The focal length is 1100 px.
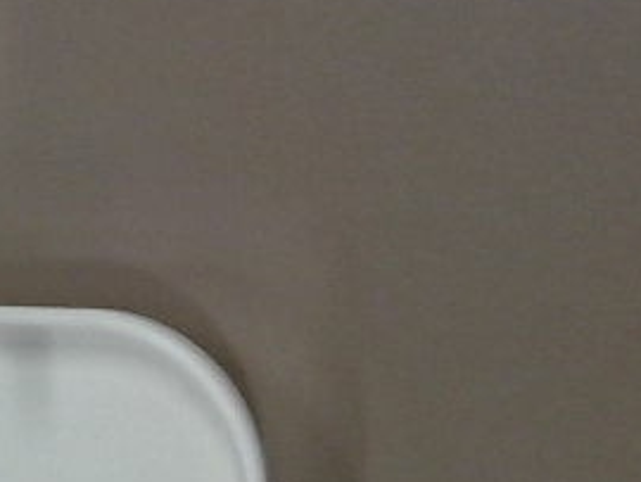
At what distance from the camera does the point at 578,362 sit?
0.677ft

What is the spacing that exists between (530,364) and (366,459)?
3.6 cm

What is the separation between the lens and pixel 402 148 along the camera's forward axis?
20.8 cm

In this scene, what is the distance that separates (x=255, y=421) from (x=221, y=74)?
0.228 feet

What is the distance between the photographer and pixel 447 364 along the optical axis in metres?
0.21

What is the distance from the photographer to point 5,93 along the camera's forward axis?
22.4 cm

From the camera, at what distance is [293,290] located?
216mm

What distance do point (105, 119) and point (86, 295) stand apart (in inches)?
1.46

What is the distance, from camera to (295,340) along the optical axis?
21.7 centimetres

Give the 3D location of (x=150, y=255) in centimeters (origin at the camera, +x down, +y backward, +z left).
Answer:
(0.3, -22.1, 3.4)

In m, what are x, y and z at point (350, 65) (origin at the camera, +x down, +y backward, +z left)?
(-0.033, -0.208, -0.005)

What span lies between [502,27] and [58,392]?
11.0 centimetres

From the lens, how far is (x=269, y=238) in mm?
216

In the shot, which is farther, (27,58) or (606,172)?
(27,58)

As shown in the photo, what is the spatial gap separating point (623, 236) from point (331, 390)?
61 mm

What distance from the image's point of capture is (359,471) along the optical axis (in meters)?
0.22

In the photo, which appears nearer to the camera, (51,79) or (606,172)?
(606,172)

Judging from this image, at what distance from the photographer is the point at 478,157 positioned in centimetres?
20.5

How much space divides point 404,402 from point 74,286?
0.234ft

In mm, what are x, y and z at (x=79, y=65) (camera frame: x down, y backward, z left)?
(-36, -220, 49)
